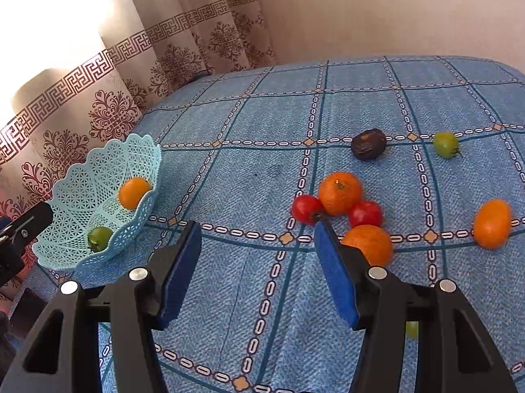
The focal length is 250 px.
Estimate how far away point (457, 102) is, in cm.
25.8
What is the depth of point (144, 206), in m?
0.21
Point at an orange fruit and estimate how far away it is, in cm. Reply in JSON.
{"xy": [340, 190], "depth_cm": 19.4}
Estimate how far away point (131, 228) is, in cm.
20.1
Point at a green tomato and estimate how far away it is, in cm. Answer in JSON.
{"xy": [446, 143], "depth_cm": 20.0}
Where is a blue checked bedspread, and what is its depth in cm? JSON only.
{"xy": [259, 342], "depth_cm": 14.3}
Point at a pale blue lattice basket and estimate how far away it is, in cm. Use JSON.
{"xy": [83, 203], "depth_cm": 30.1}
